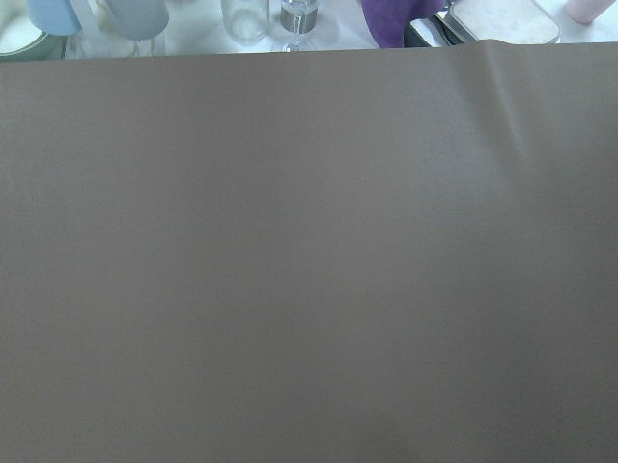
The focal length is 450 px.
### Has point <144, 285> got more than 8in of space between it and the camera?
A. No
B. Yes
B. Yes

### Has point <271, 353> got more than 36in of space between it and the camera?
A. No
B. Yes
A. No

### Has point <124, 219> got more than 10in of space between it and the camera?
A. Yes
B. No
A. Yes

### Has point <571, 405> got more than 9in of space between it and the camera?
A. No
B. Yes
B. Yes

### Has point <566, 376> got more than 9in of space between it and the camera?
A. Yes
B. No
A. Yes

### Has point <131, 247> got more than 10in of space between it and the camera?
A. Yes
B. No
A. Yes

